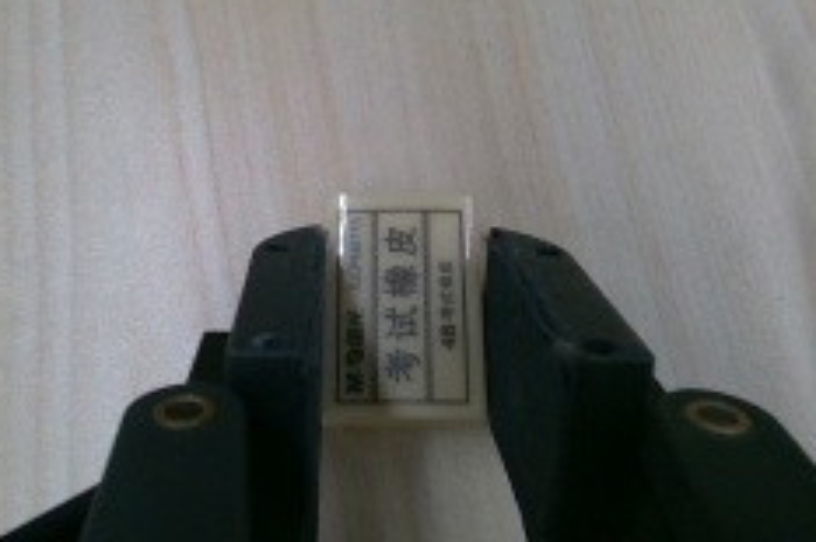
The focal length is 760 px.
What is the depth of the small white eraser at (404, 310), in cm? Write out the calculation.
Actual span ≈ 2.7 cm
Opposite edges: (404, 197), (404, 424)
Apparent span = 424 − 197 = 227 px
Distance = focal length × actual span ÷ apparent span = 760 × 2.7 ÷ 227 = 9.0 cm
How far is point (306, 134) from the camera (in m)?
0.128
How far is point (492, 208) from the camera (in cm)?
12.2
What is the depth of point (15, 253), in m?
0.124
